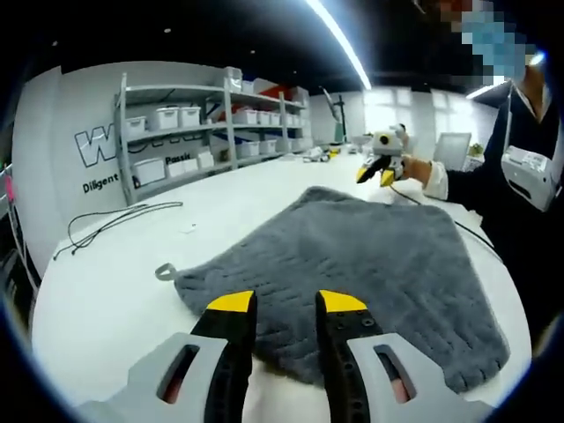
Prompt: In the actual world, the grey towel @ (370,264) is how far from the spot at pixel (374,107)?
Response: 636.4 centimeters

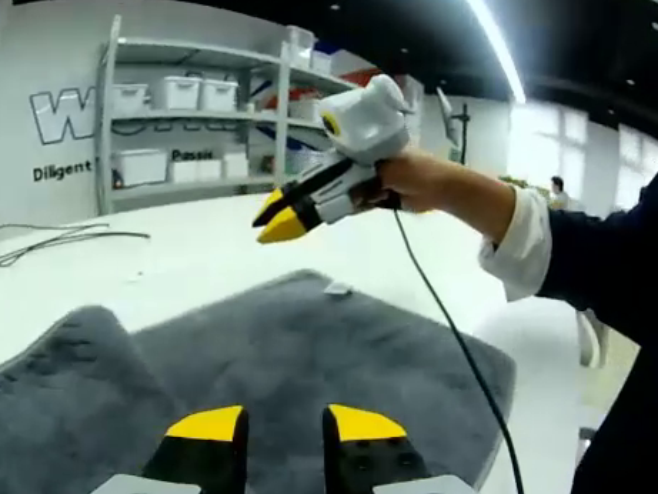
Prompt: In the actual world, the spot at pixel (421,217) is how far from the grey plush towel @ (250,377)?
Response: 96.5 centimeters

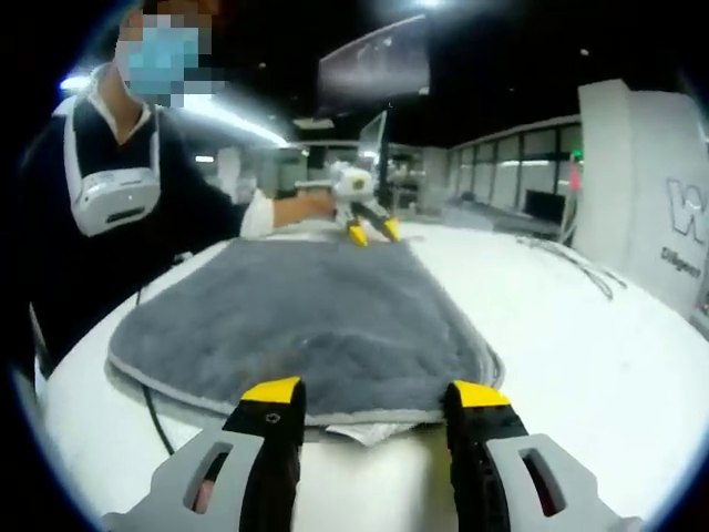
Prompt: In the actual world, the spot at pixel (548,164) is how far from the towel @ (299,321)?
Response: 414.8 centimeters

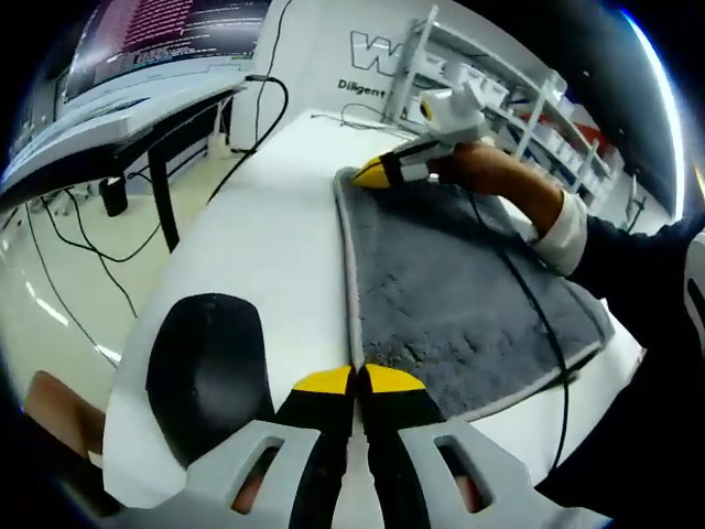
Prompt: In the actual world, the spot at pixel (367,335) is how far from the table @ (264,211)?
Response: 15.4 centimeters

